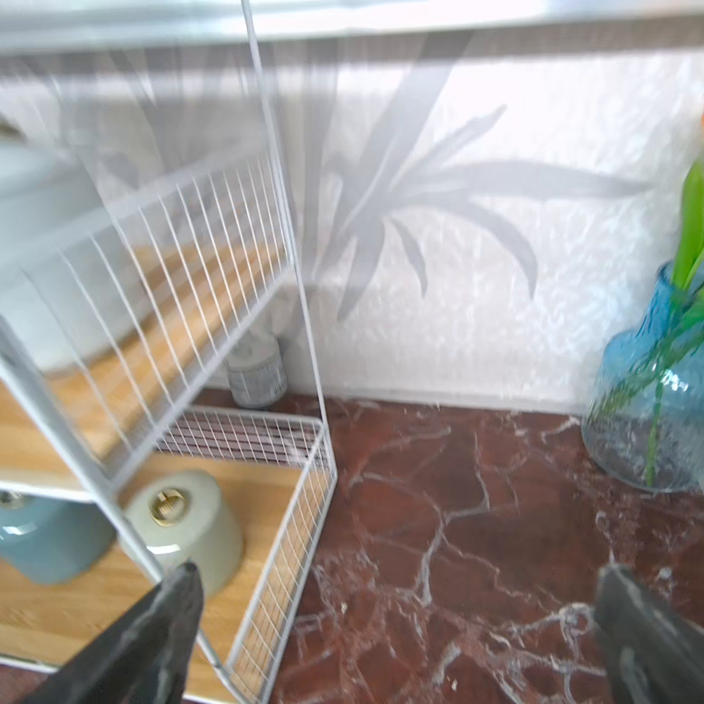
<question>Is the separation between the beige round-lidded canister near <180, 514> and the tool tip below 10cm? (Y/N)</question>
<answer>N</answer>
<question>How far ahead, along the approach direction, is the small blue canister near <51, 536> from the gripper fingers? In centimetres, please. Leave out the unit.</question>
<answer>16.6</answer>
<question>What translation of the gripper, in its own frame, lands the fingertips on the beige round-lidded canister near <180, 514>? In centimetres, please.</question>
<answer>left by 16.8 / down by 15.1 / forward by 15.8</answer>
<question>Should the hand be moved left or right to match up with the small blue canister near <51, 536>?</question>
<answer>left</answer>
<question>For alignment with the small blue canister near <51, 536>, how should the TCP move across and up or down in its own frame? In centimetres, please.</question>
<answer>left by 28.8 / down by 18.4</answer>
